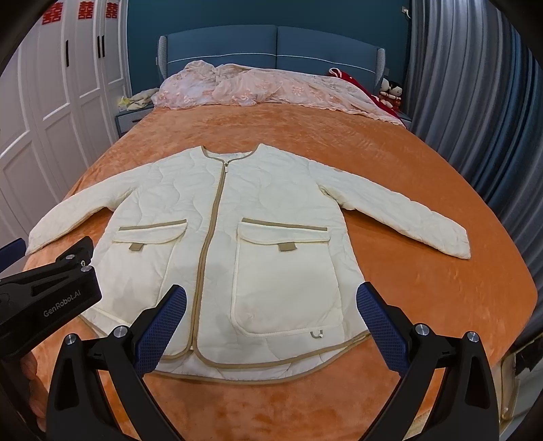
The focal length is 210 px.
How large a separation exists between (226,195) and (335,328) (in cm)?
33.7

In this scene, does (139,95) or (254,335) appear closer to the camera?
(254,335)

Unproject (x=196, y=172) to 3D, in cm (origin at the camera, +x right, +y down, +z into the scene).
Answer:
(-19.8, -14.3, 50.9)

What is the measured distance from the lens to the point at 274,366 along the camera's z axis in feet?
0.71

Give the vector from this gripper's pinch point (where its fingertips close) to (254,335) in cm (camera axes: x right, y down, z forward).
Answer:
(-2.4, 10.0, 11.1)

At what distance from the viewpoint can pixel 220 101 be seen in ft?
3.57

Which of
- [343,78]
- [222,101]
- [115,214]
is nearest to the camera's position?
[115,214]

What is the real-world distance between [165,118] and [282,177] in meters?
0.89

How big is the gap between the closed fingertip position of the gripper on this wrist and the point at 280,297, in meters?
0.16

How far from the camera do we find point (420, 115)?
137.7 cm

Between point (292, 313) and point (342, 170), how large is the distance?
0.42 metres

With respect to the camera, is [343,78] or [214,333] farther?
[343,78]

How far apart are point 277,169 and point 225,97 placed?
90.5 cm

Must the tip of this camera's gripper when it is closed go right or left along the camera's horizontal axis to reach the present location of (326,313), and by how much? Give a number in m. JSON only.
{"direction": "right", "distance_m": 0.073}

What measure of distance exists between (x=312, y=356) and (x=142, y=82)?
228.8cm

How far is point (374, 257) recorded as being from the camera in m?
0.37

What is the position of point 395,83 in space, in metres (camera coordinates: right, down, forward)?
(1.237, -1.442, 1.466)

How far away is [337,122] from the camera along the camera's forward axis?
958 mm

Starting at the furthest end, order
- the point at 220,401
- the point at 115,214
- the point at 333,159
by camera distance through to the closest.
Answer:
the point at 333,159, the point at 115,214, the point at 220,401

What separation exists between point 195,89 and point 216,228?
118.6 cm

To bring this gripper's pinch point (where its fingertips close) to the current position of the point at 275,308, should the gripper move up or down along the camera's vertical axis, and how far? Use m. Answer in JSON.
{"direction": "down", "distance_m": 0.071}

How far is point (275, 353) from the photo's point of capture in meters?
0.23

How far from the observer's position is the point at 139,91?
139.1 cm

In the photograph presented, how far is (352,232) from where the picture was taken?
414 millimetres

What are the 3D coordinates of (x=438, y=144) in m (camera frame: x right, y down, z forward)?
(1.384, -0.693, 1.236)

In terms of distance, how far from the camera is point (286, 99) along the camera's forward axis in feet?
3.73

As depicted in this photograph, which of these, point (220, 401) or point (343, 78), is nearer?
point (220, 401)
